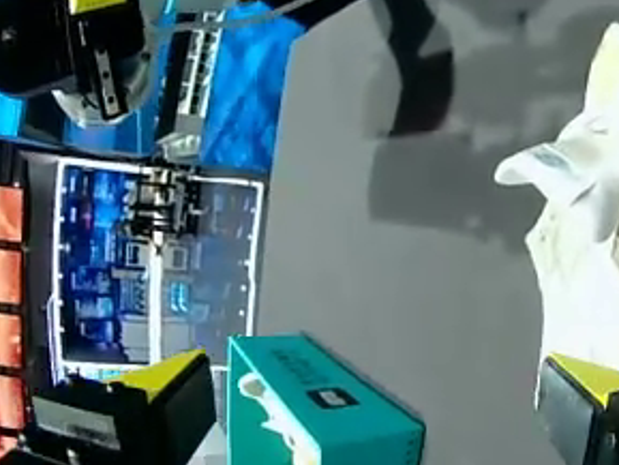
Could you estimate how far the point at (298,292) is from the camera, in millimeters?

855 mm.

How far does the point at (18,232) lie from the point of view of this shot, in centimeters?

537.9 cm.

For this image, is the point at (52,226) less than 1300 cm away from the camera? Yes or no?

Yes.

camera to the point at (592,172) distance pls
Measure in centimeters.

19.3 cm.

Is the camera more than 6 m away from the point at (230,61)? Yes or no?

No.

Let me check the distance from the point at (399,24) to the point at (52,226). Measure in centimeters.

623.7 cm.

